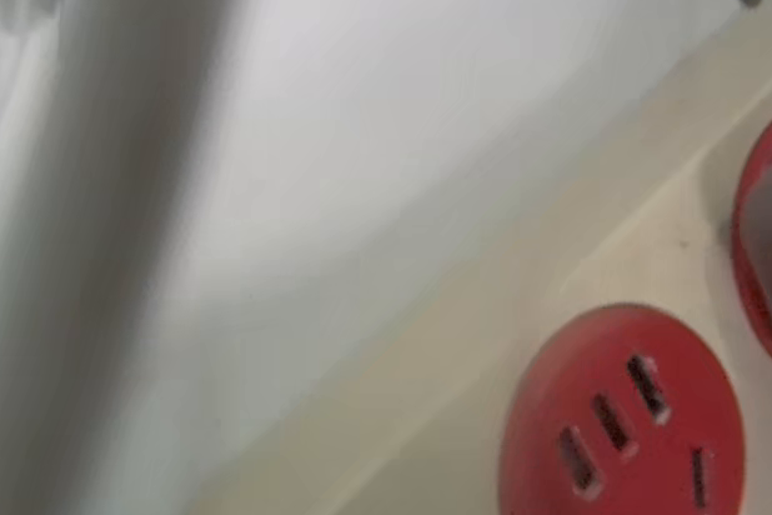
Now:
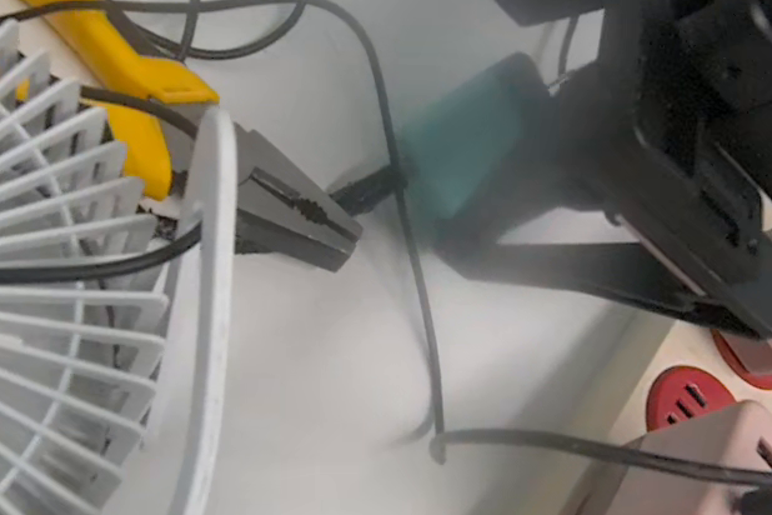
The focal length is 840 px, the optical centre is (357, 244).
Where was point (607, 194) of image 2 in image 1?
moved
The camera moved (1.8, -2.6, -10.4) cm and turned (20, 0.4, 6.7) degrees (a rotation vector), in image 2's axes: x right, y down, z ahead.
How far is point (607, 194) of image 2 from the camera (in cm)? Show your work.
In image 1: it moved, so can't triangulate
Estimated depth ≈ 15.1 cm
